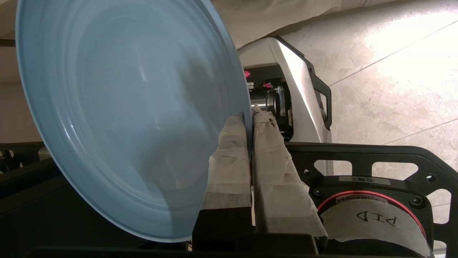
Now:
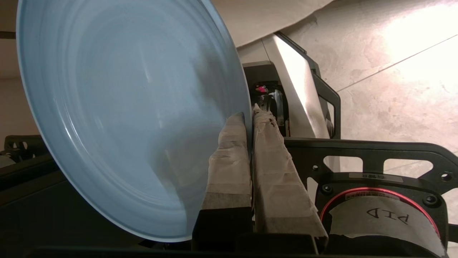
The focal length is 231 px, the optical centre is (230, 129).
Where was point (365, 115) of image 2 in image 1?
[350, 105]
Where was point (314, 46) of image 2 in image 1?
[309, 50]
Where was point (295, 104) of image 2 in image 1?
[297, 98]
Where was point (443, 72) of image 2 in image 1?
[407, 70]
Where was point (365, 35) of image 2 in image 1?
[349, 41]
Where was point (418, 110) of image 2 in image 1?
[391, 100]
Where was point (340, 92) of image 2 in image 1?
[331, 86]
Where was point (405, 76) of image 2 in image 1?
[380, 73]
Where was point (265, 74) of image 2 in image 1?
[270, 72]
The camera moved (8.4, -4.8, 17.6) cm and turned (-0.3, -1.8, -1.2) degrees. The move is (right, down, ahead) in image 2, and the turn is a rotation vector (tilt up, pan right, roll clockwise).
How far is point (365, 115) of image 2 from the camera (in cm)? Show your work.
In image 1: (350, 105)
Lens distortion: small
Without the rotation = (350, 105) rotated by (0.3, 1.8, 1.2) degrees = (360, 106)
Shift in y = 106 - 115 = -9 px, too small to triangulate
Estimated depth ≈ 78.8 cm
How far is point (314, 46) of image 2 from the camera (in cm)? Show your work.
In image 1: (309, 50)
Lens distortion: small
Without the rotation = (309, 50) rotated by (0.3, 1.8, 1.2) degrees = (319, 50)
Shift in x = 319 - 314 = 5 px, too small to triangulate
Estimated depth ≈ 79.3 cm
